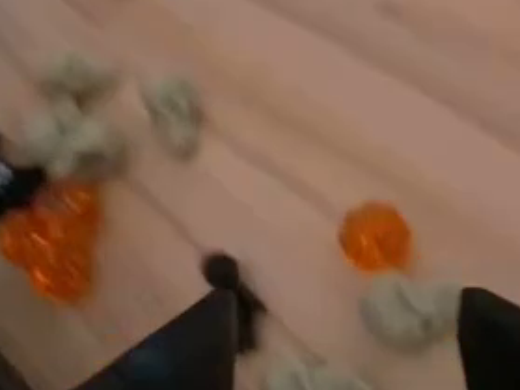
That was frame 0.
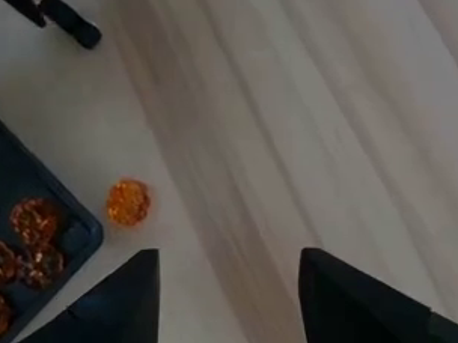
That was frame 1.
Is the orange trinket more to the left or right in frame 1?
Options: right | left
left

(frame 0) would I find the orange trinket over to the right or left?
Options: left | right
right

